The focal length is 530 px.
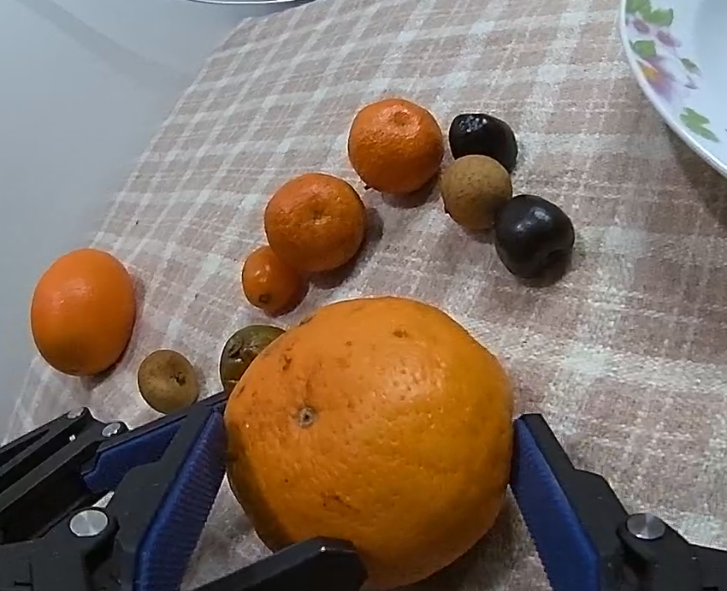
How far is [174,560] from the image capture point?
0.08 metres

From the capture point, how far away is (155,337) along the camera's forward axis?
0.26m

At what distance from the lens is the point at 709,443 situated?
0.10m

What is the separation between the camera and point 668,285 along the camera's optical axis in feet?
0.41

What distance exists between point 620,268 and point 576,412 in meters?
0.04

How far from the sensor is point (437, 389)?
0.10 m

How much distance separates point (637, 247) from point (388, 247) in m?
0.09

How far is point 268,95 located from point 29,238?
23.1 centimetres

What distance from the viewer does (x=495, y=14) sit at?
0.22 m

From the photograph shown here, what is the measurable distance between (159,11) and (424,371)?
1.461 ft

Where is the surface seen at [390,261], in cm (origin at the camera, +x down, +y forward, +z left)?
(-1.2, 19.0, -1.0)

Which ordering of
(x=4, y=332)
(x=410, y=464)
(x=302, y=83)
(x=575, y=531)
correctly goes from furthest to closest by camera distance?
(x=4, y=332), (x=302, y=83), (x=410, y=464), (x=575, y=531)

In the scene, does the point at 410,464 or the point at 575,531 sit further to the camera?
the point at 410,464

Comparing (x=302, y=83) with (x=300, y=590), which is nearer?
(x=300, y=590)

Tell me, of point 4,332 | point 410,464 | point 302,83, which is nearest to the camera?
point 410,464

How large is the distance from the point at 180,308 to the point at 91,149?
0.23m

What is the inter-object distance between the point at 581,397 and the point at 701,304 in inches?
1.60

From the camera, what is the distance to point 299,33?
34.1 cm

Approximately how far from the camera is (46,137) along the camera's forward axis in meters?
0.36

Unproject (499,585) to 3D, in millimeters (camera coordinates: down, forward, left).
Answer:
(72, 113, -34)

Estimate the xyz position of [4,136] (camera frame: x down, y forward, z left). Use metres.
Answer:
(-0.126, 0.335, 0.285)

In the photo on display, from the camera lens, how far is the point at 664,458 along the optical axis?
10.5cm
